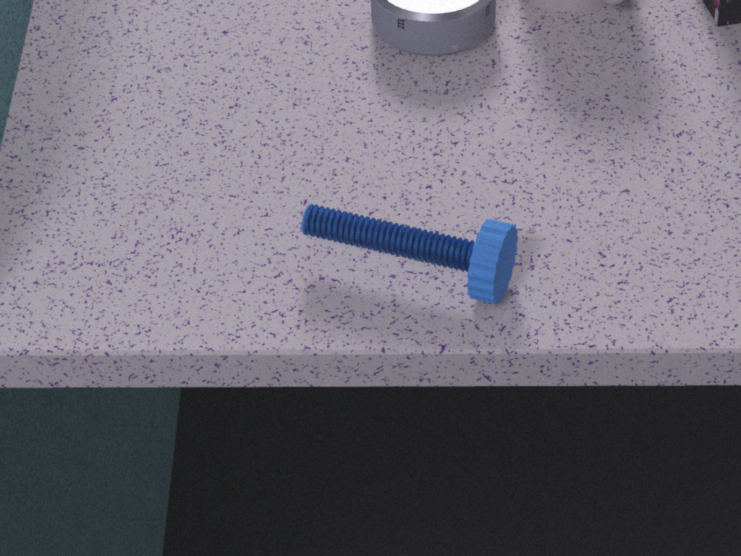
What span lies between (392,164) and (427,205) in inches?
1.82

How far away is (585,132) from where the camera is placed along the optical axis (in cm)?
140.9

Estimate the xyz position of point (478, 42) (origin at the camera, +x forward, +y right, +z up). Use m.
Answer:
(1.476, 0.073, 0.159)

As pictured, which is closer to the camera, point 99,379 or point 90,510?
point 99,379

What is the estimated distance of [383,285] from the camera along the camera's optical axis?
130.3cm

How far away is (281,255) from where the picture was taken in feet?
4.347

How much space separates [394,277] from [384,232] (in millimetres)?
32

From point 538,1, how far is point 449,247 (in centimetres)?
29.9

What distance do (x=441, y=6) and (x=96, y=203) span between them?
0.892ft

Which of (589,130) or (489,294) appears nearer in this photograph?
(489,294)

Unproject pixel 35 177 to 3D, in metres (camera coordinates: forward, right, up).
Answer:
(1.385, -0.212, 0.063)

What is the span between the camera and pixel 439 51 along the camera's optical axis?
57.74 inches

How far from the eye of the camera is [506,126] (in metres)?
1.415

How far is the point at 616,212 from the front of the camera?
1.349 m

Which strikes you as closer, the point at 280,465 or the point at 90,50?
the point at 90,50

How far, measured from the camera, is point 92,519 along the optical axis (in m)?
1.794

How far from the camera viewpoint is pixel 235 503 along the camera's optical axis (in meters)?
2.319
